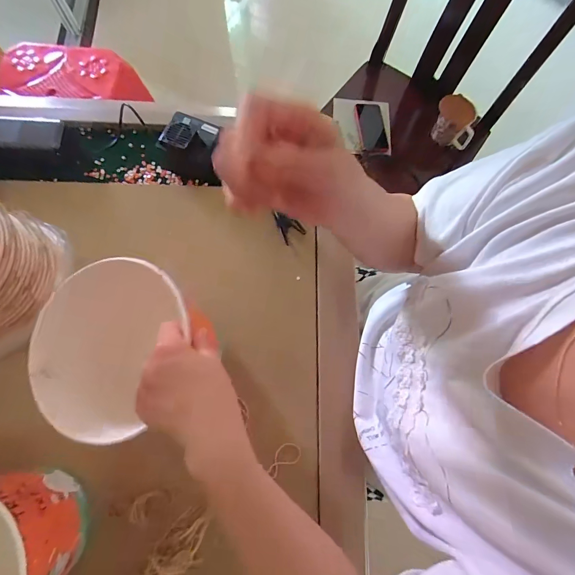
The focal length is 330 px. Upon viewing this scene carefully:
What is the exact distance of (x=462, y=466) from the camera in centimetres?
24.1

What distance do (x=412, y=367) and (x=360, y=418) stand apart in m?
0.11

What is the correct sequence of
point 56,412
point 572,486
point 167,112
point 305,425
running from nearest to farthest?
1. point 572,486
2. point 56,412
3. point 305,425
4. point 167,112

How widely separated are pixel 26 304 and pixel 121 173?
0.24 metres

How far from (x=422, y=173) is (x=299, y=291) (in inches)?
27.74

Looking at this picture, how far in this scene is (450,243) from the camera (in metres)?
0.31

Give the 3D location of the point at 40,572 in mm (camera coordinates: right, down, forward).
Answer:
(-231, 266, 309)

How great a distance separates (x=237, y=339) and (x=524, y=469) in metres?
0.37

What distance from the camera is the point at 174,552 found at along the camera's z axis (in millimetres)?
371

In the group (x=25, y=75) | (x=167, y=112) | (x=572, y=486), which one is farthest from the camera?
(x=25, y=75)

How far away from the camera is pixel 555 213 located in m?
0.23

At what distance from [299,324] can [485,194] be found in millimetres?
315

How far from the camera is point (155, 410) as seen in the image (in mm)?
255

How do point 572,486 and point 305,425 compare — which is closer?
point 572,486

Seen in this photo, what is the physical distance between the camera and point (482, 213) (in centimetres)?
28.0

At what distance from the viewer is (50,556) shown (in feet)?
1.05

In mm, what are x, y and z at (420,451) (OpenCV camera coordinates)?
(113, 139, 280)

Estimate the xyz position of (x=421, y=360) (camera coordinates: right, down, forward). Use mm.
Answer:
(135, 73, 332)

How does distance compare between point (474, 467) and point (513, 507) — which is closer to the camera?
point (513, 507)

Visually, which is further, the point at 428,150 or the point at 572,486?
the point at 428,150

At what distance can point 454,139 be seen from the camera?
92.4cm

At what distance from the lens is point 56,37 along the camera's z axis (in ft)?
6.51

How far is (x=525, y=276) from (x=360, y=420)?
25.8cm
